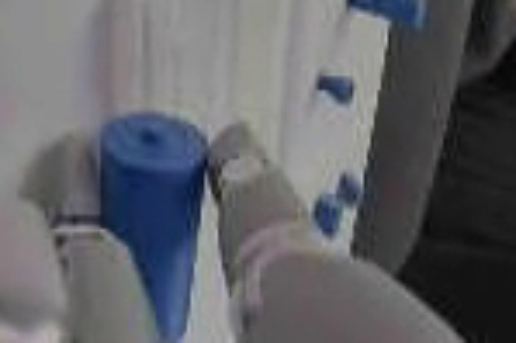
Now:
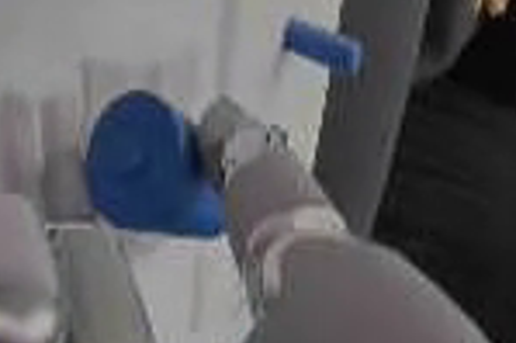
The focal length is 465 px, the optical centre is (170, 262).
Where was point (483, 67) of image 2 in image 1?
out of view
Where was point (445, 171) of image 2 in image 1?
[488, 174]
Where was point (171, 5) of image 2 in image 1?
out of view
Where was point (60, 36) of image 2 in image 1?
out of view
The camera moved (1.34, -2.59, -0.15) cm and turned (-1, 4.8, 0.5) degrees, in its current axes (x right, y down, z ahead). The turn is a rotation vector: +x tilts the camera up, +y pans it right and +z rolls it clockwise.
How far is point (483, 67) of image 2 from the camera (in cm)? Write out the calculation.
Same point in image 1: out of view, so can't triangulate
Estimated depth ≈ 256.8 cm
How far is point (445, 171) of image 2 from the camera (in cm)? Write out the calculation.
Same point in image 1: (488, 174)
Lens distortion: too large to triangulate
Estimated depth ≈ 184.0 cm
